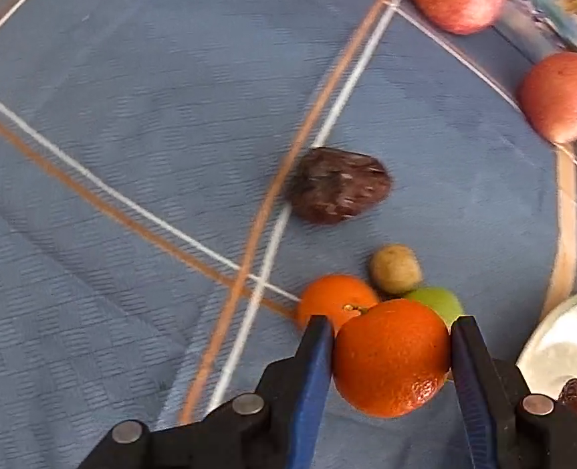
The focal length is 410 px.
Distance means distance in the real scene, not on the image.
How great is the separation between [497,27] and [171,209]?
1.112 feet

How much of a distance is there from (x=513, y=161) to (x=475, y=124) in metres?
0.042

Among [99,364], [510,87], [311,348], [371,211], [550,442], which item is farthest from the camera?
[510,87]

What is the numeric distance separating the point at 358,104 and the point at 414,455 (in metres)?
0.200

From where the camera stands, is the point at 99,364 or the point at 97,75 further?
the point at 97,75

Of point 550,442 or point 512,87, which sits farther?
point 512,87

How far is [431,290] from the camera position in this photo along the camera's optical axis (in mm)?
189

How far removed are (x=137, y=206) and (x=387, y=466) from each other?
173 mm

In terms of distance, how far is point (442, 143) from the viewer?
0.244m

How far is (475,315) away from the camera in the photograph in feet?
0.728

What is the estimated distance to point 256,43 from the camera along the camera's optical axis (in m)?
0.217

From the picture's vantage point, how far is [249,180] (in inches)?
7.79

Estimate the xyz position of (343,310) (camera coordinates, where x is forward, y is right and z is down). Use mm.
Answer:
(170, 22, 32)

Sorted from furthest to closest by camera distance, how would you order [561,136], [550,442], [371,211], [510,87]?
[510,87], [561,136], [371,211], [550,442]

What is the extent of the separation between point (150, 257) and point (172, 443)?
10.6cm

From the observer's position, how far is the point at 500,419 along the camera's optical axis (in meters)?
0.069

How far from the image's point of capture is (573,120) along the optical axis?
26.0cm

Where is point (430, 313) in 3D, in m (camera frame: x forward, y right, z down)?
(0.114, 0.041, 0.024)

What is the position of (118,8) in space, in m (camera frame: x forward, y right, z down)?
(0.192, -0.103, -0.122)

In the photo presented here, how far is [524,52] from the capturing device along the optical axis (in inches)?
12.84

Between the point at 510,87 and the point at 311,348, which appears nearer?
the point at 311,348

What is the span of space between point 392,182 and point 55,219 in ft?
0.550

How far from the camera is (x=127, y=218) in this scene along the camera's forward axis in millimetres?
173
